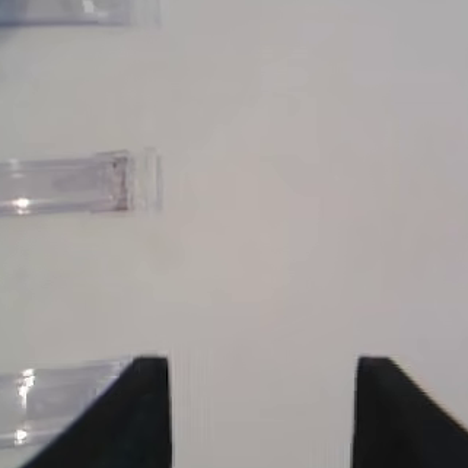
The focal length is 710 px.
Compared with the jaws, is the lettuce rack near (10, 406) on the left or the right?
left
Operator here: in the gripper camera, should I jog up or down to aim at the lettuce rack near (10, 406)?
down
